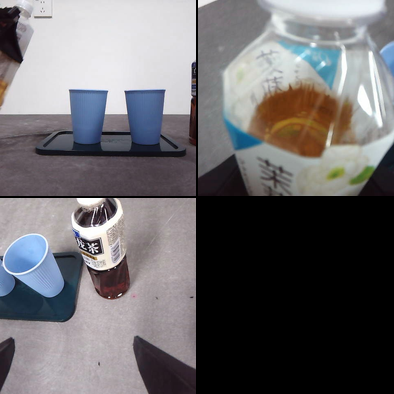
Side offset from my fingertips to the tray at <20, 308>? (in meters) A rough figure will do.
left: 0.11
